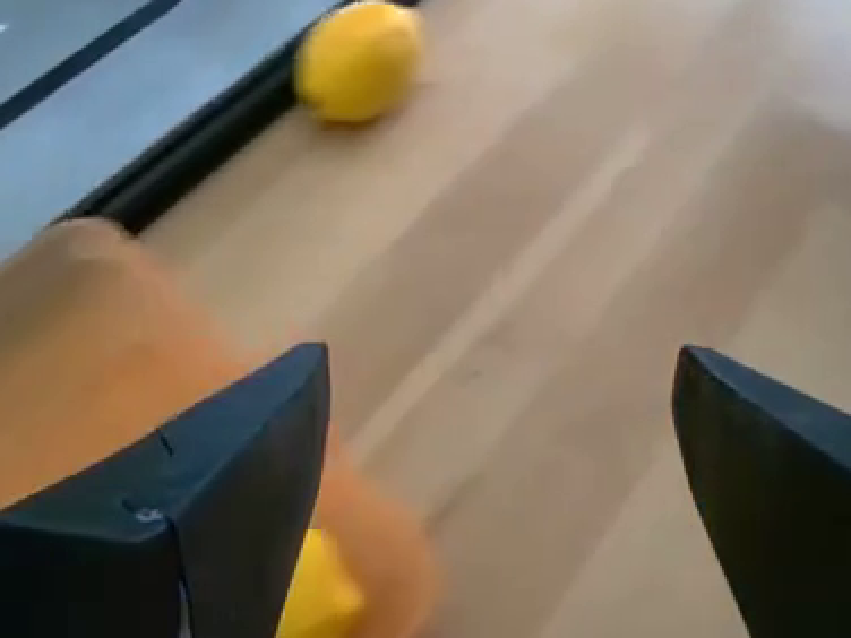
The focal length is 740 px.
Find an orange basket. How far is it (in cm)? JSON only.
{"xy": [71, 354], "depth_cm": 29.6}
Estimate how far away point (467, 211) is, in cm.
33.9
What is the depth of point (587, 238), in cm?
32.8
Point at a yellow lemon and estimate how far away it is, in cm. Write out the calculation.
Position in the image: (356, 66)
Endpoints: (297, 62), (419, 62)
Size in the image = 419 − 297 = 122 px
Physical size ≈ 5.9 cm
Depth = focal length × physical size / size in the image = 740 × 5.9 / 122 = 35.8 cm
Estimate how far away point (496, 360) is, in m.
0.30
